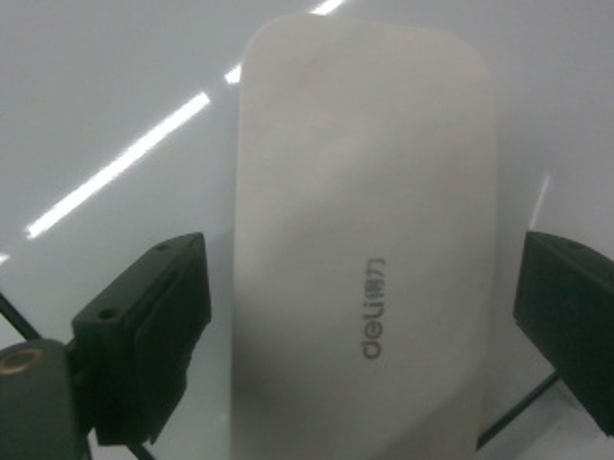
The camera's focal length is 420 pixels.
> What's the depth to the spot at (426, 432)?
A. 2.2 inches
B. 3.4 inches
B.
> distance camera the white eraser at pixel (361, 250)
A. 5.6 inches
B. 9.5 inches
C. 16.1 inches
D. 3.3 inches
D.
> How far off is the white eraser at pixel (361, 250) from the spot at (426, 432)?
A. 0.4 inches
B. 0.8 inches
C. 1.6 inches
C.
> the spot at (6, 280) or the spot at (250, 311) nearer to camera
A. the spot at (250, 311)
B. the spot at (6, 280)
A.
